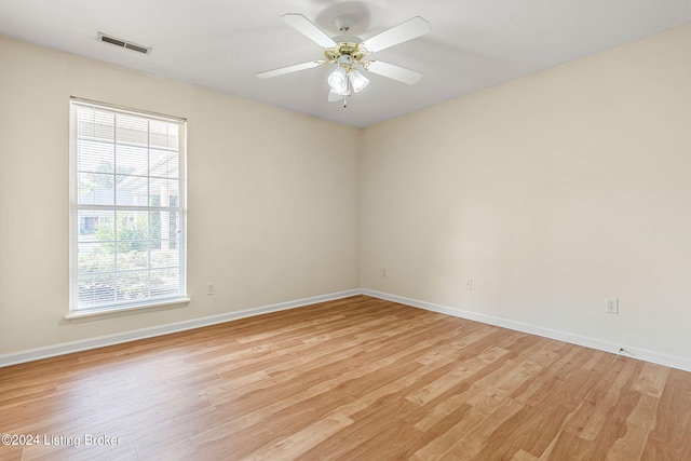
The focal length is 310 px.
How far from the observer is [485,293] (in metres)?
3.57

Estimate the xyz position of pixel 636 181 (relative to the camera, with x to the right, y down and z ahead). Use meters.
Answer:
(2.41, -0.40, 2.60)

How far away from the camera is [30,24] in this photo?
7.61 feet

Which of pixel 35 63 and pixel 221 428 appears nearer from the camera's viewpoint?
pixel 221 428

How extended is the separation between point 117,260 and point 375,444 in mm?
2803

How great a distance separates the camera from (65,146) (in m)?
2.71

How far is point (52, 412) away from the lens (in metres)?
1.86

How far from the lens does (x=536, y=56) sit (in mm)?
2809

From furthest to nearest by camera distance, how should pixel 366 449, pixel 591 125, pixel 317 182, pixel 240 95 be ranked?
pixel 317 182 → pixel 240 95 → pixel 591 125 → pixel 366 449

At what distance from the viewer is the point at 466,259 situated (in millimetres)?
3738

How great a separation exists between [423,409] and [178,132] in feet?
11.2

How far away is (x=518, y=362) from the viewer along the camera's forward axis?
2561 millimetres

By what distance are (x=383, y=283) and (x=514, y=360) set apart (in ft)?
7.58

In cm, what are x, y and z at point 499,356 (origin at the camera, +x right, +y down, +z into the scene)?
(131, 107, 267)

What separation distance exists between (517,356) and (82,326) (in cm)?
381

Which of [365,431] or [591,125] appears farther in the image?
[591,125]

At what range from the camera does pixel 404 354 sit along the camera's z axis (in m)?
2.71

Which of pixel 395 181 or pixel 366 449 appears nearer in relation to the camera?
pixel 366 449

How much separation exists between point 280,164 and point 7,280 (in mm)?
2743

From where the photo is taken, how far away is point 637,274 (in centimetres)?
260

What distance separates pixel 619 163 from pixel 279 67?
10.3 ft

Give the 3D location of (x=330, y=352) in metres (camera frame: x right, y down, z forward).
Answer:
(-0.13, 1.07, 2.76)

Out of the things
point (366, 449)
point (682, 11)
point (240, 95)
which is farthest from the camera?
point (240, 95)
